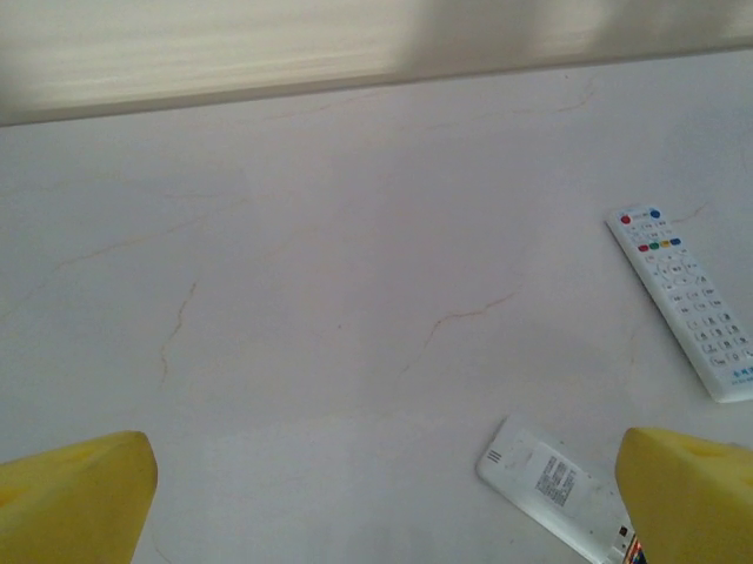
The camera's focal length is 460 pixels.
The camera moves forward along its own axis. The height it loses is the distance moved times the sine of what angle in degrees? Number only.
61
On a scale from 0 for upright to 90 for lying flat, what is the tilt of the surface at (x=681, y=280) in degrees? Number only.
87
